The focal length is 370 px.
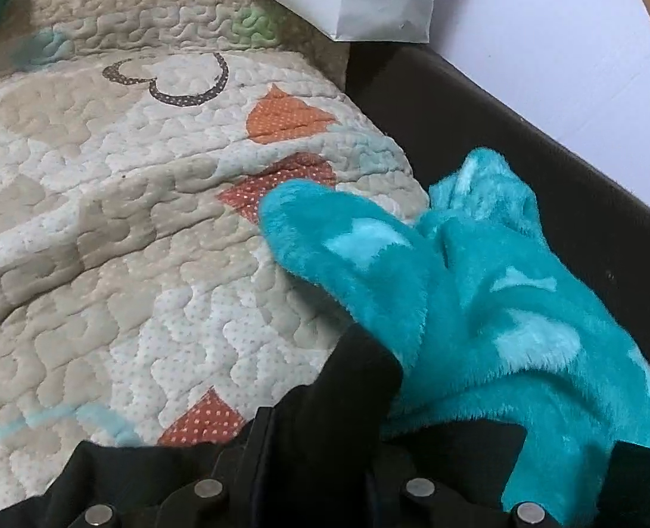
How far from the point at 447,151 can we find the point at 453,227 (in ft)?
0.615

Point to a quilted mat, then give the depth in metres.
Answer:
[36, 253], 0.150 metres

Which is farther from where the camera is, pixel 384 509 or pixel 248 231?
pixel 248 231

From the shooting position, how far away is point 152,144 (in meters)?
0.238

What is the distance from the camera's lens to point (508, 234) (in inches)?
9.73

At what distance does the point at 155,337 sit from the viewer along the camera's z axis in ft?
0.595

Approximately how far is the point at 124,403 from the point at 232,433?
6.1 centimetres

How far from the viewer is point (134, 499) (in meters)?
0.102

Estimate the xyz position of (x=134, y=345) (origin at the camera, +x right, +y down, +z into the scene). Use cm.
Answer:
(-10.2, 4.1, 17.3)

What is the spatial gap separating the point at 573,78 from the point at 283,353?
0.491 meters

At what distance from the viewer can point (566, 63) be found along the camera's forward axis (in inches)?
14.00

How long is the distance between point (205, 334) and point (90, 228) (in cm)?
9.1

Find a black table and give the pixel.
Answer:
(523, 140)

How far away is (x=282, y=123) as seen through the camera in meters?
0.313

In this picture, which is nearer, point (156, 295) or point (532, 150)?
point (156, 295)

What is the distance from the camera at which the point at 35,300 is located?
15.3 cm

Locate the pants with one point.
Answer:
(487,313)

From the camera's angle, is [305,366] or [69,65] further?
[69,65]

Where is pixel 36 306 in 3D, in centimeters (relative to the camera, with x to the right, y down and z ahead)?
(-15.6, 1.6, 15.2)

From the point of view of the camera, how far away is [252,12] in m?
0.372
